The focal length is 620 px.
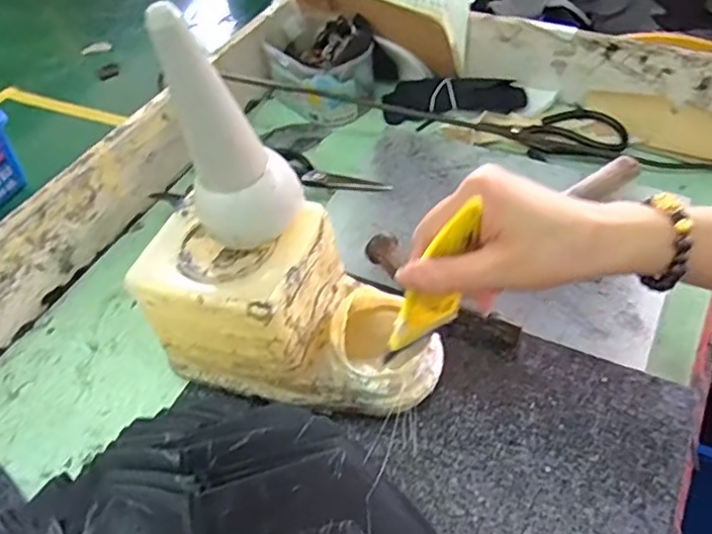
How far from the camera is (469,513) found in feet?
1.277

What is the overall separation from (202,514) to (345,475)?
0.263ft

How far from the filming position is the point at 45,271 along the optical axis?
0.547 m

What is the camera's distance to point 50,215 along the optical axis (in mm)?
531

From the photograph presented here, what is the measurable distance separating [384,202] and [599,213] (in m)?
0.260

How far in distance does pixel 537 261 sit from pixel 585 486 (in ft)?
0.537

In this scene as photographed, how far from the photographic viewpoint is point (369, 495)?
13.75 inches

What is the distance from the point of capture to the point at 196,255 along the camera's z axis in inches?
16.27

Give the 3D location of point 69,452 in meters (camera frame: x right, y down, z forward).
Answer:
(-0.215, 0.139, 0.468)

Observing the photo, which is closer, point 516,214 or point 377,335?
point 516,214

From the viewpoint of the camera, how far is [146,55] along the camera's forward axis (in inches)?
81.31

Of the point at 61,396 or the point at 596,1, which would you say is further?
the point at 596,1

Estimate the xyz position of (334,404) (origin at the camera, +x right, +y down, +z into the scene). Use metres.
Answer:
(-0.015, 0.093, 0.424)

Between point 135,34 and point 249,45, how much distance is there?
63.39 inches

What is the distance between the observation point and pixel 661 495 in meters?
0.384

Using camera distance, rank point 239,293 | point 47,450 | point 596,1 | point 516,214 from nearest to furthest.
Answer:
1. point 516,214
2. point 239,293
3. point 47,450
4. point 596,1

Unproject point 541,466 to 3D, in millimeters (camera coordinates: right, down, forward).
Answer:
(121, 130, 404)

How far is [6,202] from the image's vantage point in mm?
1645

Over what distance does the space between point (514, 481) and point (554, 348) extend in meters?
0.108

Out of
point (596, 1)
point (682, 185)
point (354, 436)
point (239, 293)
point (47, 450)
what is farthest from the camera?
point (596, 1)

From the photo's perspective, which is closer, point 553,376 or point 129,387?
point 553,376

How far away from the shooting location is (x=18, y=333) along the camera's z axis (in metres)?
0.543

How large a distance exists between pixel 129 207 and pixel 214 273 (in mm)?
247
